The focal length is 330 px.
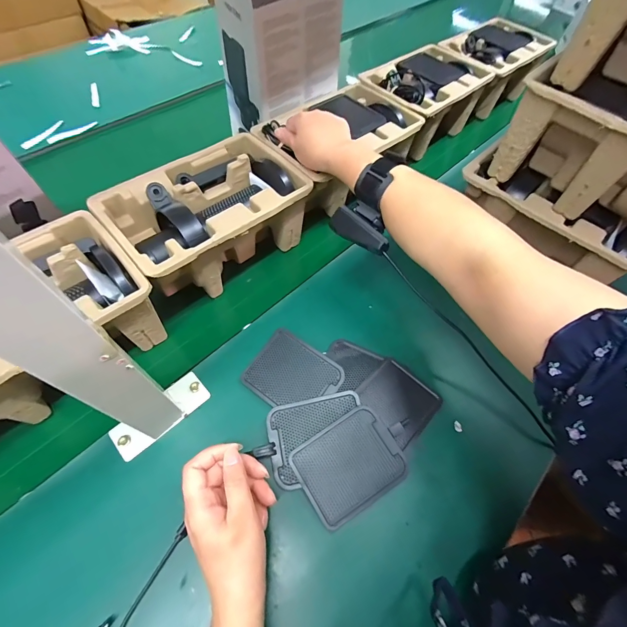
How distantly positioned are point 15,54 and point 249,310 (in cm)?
162.2

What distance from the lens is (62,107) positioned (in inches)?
25.26

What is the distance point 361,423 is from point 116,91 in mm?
803

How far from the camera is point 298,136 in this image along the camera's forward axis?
1.359 feet

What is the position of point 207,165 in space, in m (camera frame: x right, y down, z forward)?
(-0.140, -0.196, 0.437)

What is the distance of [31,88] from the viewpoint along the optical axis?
66.6cm

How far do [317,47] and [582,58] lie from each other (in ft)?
1.06

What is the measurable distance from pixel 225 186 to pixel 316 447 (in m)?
0.35

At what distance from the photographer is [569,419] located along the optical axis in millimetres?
209

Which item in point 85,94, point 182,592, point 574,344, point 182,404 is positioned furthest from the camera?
point 85,94

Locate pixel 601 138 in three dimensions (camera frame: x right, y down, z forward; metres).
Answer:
(0.280, -0.170, 0.321)

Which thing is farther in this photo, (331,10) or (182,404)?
(331,10)

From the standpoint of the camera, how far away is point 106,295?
33.4 centimetres

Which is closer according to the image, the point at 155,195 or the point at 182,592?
the point at 182,592

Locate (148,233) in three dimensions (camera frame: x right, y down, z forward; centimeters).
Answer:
(-20.9, -10.1, 41.7)

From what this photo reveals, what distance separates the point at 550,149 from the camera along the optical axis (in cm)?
40.4

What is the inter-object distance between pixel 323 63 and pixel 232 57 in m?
0.13

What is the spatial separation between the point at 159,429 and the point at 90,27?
1.83 metres

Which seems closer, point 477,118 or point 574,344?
point 574,344

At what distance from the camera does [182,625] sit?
0.890 feet

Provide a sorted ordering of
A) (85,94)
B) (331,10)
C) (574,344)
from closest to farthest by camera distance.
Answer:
(574,344), (331,10), (85,94)

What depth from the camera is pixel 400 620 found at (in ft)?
0.93

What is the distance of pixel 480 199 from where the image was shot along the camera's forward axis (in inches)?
17.52
